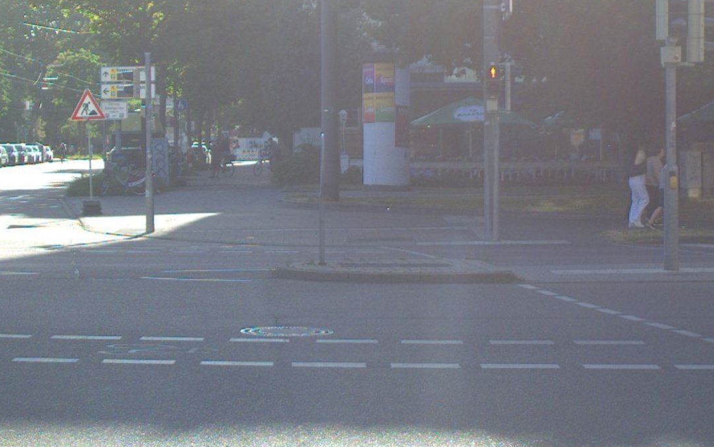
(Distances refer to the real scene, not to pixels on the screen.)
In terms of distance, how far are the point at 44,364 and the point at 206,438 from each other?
3.95 metres

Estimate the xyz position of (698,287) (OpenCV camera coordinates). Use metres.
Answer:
(3.53, 0.65, 23.62)

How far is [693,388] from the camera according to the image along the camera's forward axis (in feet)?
50.4

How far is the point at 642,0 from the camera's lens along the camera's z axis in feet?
143

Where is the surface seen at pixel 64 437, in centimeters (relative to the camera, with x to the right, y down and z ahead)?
(-159, 115, 1234)

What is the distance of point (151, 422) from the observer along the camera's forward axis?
512 inches

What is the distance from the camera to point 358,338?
18596 millimetres

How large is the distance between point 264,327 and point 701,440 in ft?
23.8

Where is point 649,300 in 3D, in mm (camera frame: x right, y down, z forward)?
(2847, 743, 22222)

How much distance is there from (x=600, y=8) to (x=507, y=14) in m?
4.73

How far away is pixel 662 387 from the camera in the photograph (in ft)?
50.5

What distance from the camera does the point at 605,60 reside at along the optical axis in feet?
160

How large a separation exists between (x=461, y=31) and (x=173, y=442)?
34886 millimetres

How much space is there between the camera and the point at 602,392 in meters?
14.9

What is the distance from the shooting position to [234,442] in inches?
480

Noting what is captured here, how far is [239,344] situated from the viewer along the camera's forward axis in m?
18.0
